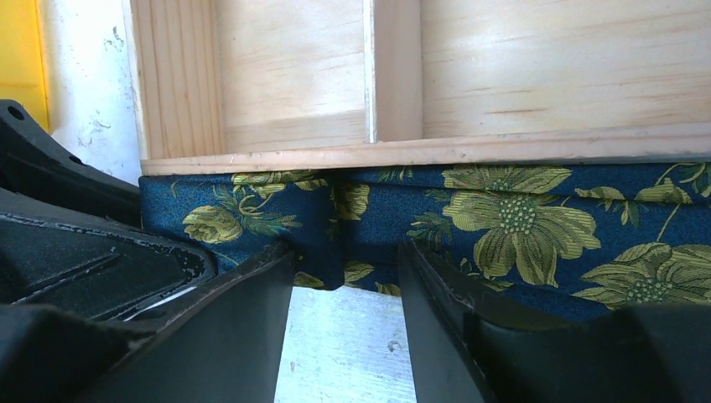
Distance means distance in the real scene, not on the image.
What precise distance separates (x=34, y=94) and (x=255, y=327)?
0.958ft

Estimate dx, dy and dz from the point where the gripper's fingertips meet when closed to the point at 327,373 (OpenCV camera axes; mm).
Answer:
(-10, 70, 37)

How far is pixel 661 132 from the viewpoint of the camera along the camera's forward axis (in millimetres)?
77

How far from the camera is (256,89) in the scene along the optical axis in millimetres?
181

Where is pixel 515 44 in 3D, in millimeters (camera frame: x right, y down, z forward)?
(58, -56, 128)

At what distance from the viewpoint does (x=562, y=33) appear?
12.2 cm

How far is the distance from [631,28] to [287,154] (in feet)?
0.383

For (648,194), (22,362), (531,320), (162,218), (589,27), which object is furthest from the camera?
(162,218)

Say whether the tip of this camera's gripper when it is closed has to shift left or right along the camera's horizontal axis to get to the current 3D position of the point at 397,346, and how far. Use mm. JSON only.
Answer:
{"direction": "right", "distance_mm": 24}

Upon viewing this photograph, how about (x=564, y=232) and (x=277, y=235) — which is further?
(x=277, y=235)

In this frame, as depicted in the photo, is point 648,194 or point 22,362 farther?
point 648,194

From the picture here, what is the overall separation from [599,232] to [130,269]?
0.164 m

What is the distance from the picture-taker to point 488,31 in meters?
0.132

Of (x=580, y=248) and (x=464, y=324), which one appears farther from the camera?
(x=580, y=248)

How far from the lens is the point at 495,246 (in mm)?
116

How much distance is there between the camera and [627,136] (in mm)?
80

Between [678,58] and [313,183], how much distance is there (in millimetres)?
120

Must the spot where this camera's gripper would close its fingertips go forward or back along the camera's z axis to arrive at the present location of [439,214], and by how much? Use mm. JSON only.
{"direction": "back", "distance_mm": 27}

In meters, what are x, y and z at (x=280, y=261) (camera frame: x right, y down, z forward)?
(-0.024, 0.020, 0.121)

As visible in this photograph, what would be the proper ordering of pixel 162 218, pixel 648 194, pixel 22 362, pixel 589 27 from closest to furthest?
1. pixel 22 362
2. pixel 648 194
3. pixel 589 27
4. pixel 162 218

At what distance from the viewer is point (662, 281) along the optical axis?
100mm

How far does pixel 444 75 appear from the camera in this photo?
140 mm

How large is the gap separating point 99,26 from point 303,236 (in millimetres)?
222

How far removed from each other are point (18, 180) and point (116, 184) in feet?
0.128

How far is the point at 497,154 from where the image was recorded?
0.092 meters

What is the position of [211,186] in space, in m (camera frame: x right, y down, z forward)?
(-0.053, -0.005, 0.138)

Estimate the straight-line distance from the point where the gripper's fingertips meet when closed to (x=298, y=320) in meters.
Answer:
0.066
